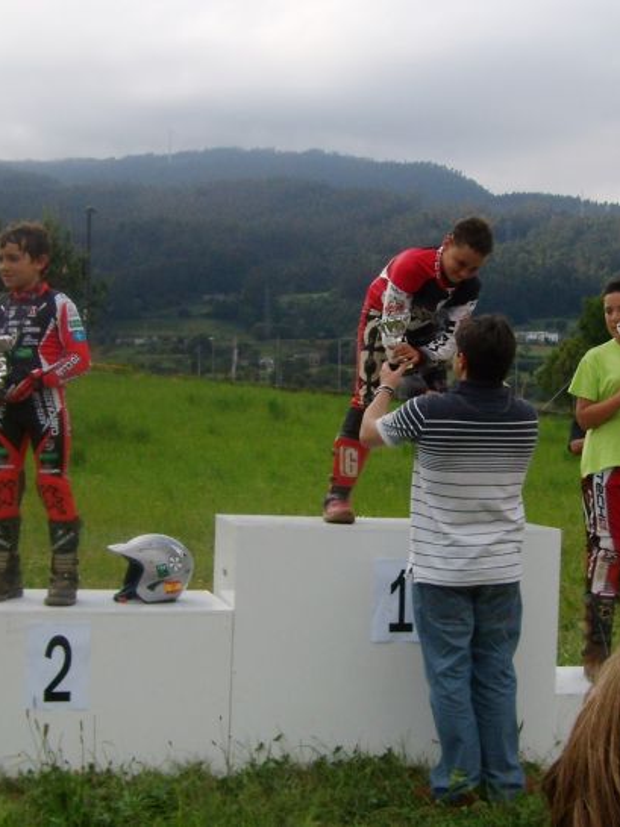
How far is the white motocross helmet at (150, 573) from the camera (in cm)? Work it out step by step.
Edges: (108, 551), (189, 551)
True size: about 29.9 cm
Size in pixels = 189 - 108 = 81 px
Focal length: about 1330 px
Distance from the camera = focal length * true size / size in pixels = 1330 * 29.9 / 81 = 491.0 cm
